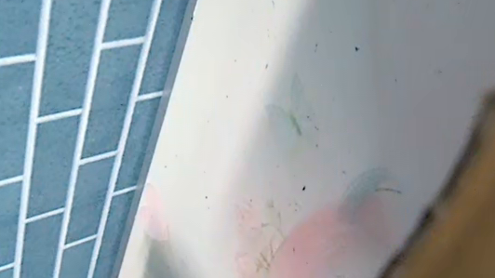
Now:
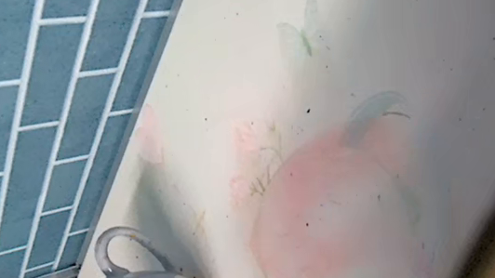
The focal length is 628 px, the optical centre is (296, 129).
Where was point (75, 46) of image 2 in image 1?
[74, 137]
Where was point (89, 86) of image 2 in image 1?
[91, 171]
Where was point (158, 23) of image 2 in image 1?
[153, 104]
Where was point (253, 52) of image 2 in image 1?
[245, 132]
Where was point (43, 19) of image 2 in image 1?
[40, 118]
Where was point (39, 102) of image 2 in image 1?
[43, 193]
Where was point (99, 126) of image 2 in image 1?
[104, 207]
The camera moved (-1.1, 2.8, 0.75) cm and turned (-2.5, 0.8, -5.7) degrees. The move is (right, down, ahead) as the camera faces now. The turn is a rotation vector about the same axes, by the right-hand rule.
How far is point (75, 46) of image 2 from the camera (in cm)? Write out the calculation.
In image 1: (74, 137)
Lens distortion: small, but non-square pixels can throw off triangulation
Estimated depth ≈ 50.4 cm
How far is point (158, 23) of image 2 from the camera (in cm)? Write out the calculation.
In image 1: (153, 104)
Lens distortion: small, but non-square pixels can throw off triangulation
Estimated depth ≈ 53.1 cm
